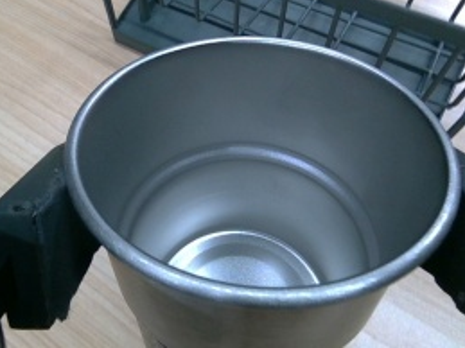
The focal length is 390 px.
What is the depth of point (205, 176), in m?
0.12
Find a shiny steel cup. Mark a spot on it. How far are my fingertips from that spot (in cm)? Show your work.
Where the fingertips would meet: pixel (247, 155), depth ≈ 11.2 cm
Shiny steel cup: pixel (263, 174), depth ≈ 12.0 cm
Forward = object depth - fingertip depth = 12.0 - 11.2 = 0.8 cm
Right of the fingertips ≈ 0.5 cm
Down from the fingertips ≈ 0.7 cm
Distance = sqrt(forward^2 + right^2 + down^2) = sqrt(0.8^2 + 0.5^2 + 0.7^2) = 1.2 cm
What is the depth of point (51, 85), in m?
0.28
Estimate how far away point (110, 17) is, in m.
0.28
